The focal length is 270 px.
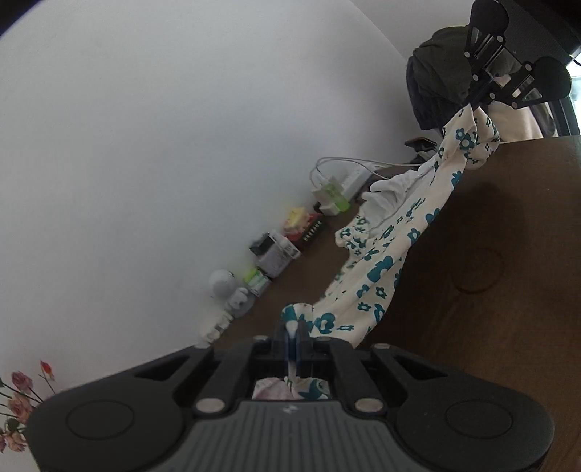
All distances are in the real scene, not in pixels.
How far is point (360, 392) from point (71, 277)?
0.81 metres

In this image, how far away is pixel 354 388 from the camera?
0.223 feet

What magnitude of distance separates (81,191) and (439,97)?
1.08m

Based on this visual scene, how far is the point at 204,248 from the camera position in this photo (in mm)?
730

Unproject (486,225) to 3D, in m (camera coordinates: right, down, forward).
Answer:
(0.254, -0.049, 0.283)

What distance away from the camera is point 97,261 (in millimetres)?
607

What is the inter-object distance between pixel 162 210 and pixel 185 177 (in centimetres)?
11.0

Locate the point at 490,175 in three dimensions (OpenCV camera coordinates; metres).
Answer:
(0.321, -0.140, 0.331)

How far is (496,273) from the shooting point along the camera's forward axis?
0.23 m

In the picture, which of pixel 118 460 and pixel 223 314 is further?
pixel 223 314

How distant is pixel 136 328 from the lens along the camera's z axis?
66.5 cm

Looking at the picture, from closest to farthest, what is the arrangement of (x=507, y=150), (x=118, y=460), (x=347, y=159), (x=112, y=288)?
1. (x=118, y=460)
2. (x=507, y=150)
3. (x=112, y=288)
4. (x=347, y=159)

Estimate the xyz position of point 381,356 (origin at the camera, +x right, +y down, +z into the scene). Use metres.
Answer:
(0.031, 0.032, 0.086)

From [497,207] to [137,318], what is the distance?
2.766ft

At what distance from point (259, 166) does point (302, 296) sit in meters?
0.46

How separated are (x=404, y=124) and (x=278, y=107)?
578 millimetres

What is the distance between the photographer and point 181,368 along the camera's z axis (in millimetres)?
76

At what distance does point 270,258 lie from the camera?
0.72m

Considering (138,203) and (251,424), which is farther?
(138,203)

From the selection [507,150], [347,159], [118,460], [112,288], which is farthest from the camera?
[347,159]

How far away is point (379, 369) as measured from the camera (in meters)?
0.08

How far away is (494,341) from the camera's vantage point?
18.7 cm

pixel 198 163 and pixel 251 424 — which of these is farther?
pixel 198 163
